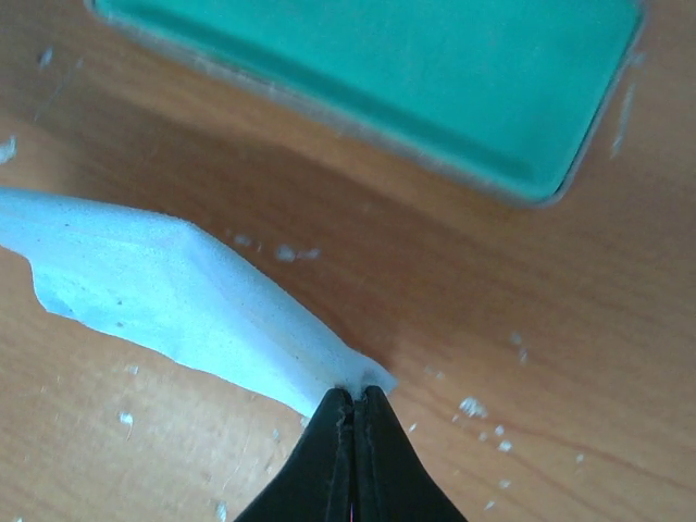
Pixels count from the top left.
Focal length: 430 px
farther from viewpoint pixel (287, 433) vs pixel (173, 272): Pixel (287, 433).
camera proximity pixel (547, 52) vs pixel (293, 355): Pixel (293, 355).
distance camera to pixel (373, 129): 142 millimeters.
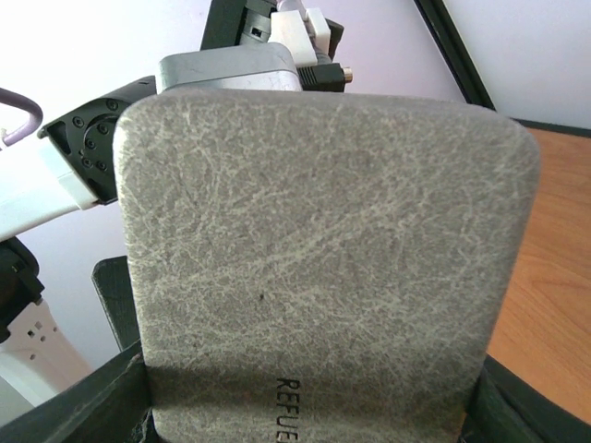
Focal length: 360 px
farther from viewpoint pixel (539, 383) vs pixel (381, 347): Pixel (539, 383).
camera proximity pixel (65, 152) vs pixel (373, 346): Pixel (373, 346).
distance camera to pixel (36, 197): 244 millimeters.
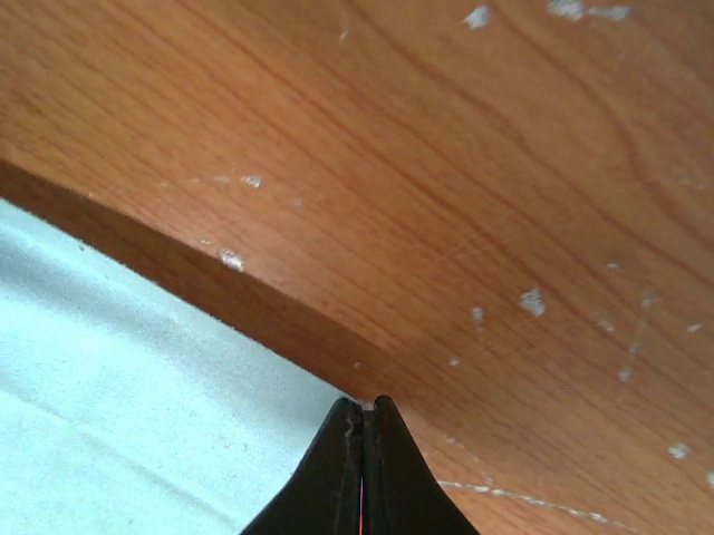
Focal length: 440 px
distance camera to pixel (578, 266): 94 millimeters.
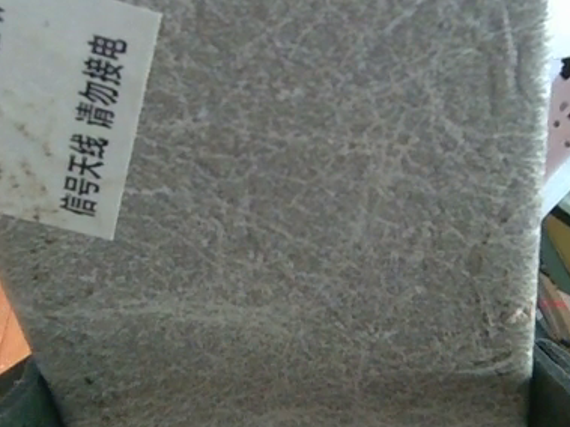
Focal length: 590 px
distance camera to pixel (430, 47): 59 millimeters.
